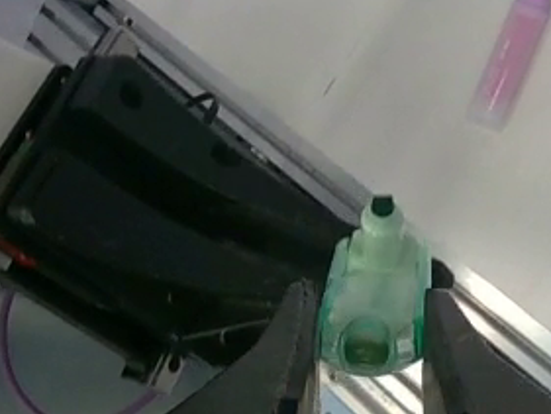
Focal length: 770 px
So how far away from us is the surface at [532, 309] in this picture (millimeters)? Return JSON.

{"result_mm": 454}

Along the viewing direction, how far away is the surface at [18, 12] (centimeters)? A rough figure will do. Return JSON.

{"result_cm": 73}

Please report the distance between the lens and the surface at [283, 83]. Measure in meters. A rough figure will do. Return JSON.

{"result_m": 0.57}

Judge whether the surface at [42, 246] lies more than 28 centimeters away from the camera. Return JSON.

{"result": false}

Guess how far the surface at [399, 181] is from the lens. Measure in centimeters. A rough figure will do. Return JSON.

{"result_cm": 51}

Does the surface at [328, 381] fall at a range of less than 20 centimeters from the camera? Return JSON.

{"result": false}

